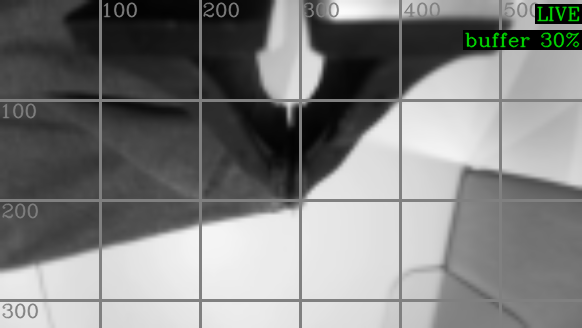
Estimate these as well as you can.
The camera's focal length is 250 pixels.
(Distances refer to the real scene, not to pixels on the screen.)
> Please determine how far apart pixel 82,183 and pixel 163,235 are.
Approx. 62 millimeters
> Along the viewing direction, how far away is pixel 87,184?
Approx. 160 millimeters
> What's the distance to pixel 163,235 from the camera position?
Approx. 183 millimeters
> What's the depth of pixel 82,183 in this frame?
Approx. 159 millimeters
